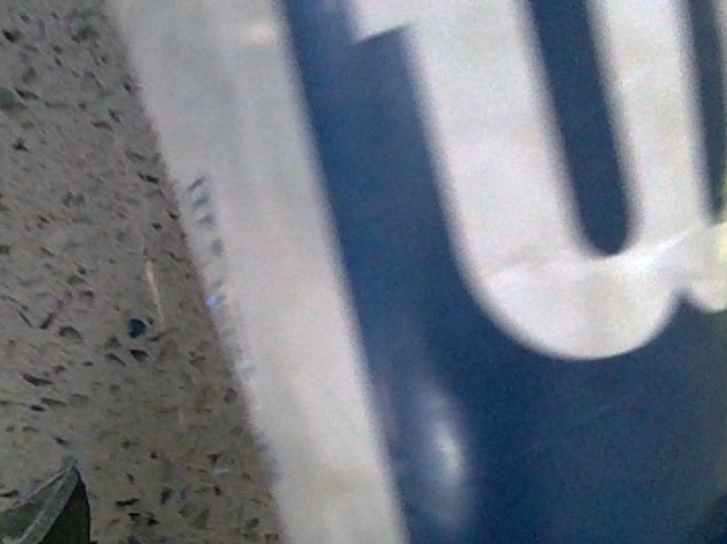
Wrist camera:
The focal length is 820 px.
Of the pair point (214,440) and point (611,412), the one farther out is point (214,440).
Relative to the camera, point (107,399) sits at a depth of 4 in.
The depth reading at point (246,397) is 4 in.
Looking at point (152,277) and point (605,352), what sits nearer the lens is point (605,352).
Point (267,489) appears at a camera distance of 5 in.
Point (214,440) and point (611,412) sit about 2 in from each other.
